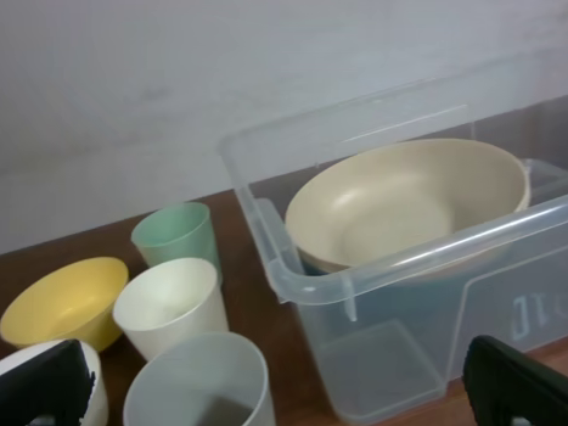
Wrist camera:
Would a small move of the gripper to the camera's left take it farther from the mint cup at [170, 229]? no
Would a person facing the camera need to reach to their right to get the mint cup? yes
